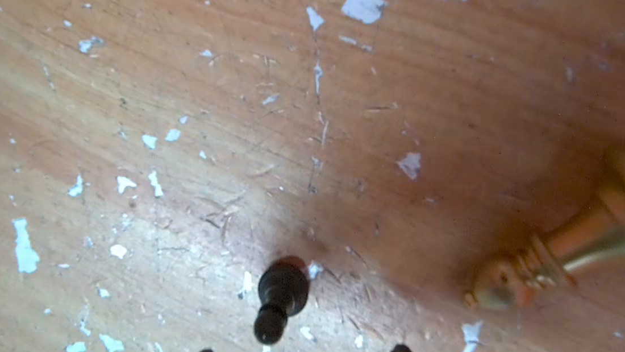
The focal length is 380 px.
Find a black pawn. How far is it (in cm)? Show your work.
Pixel: (284, 281)
Opposite edges: (277, 341), (286, 259)
Size in pixels = sqrt((286 - 277)**2 + (341 - 259)**2) = 82 px
Real size ~ 2.4 cm
Depth = focal length * real size / size in pixels = 380 * 2.4 / 82 = 11.1 cm
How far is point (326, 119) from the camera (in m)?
0.11
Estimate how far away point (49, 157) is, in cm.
13.1
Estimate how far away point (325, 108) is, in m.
0.11
